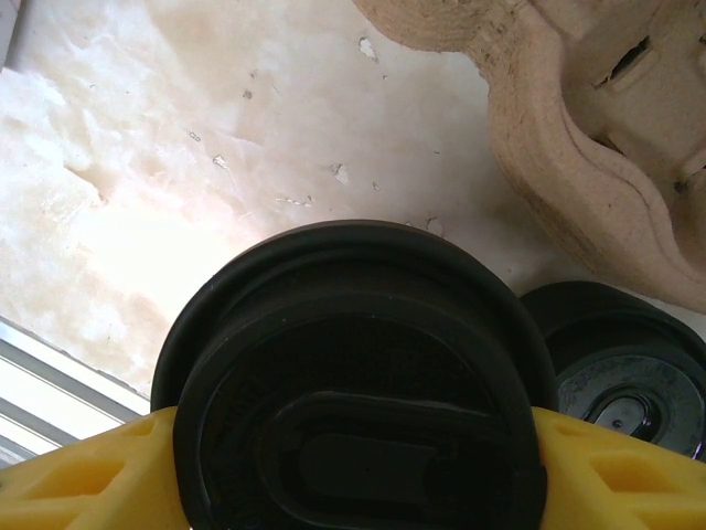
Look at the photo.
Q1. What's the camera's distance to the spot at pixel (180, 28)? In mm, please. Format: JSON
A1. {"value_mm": 186}

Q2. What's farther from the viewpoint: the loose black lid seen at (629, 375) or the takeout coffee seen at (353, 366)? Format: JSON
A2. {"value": "loose black lid"}

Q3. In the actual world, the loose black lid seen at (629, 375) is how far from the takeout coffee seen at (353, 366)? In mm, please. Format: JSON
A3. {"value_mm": 126}

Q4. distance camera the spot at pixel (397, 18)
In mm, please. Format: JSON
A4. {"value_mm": 125}

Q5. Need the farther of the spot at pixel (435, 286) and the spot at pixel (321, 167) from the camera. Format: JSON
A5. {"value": "spot at pixel (321, 167)"}

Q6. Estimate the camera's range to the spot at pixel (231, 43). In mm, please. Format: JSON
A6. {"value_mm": 187}

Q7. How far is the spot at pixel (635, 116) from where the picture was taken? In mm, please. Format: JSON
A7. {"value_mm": 141}

